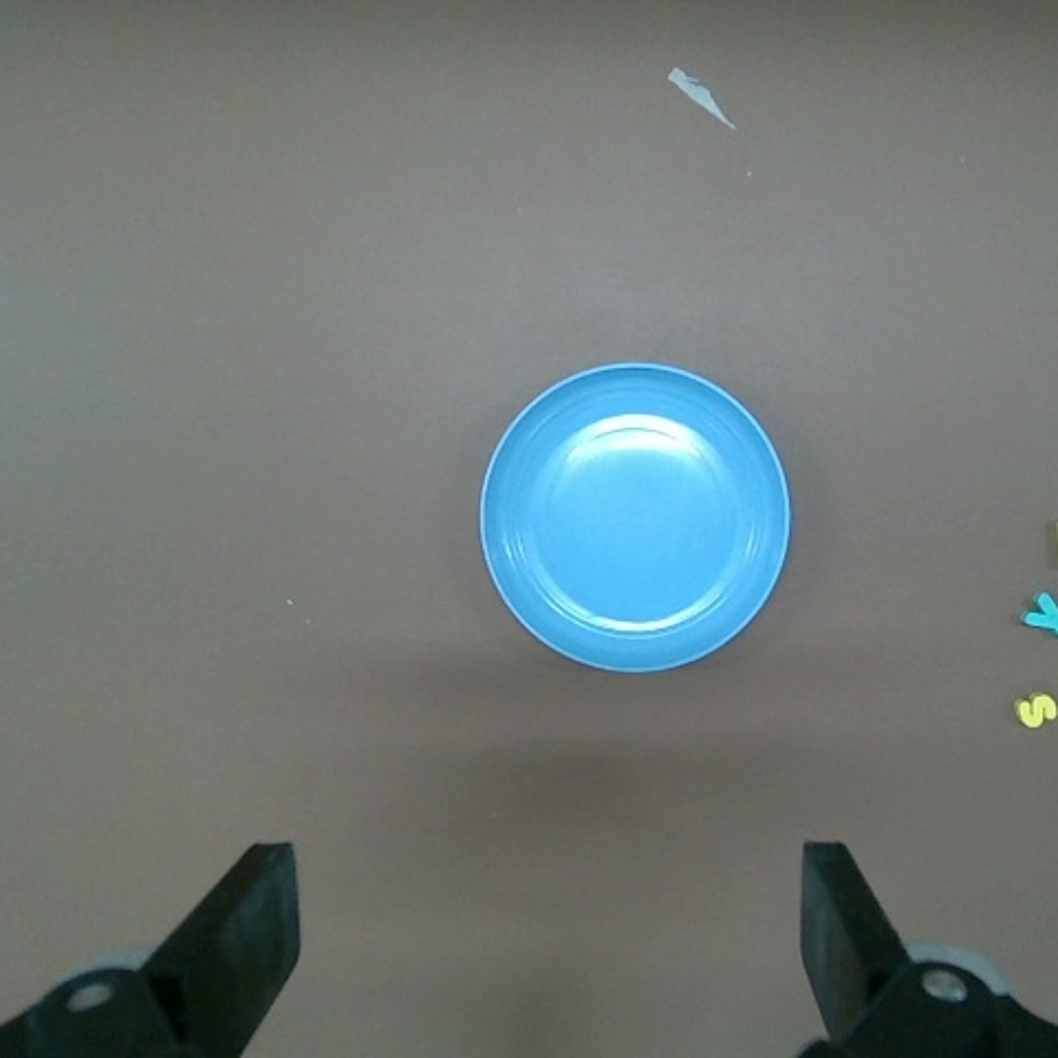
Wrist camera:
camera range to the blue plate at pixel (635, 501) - 56.3cm
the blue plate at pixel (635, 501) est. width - 19.5cm
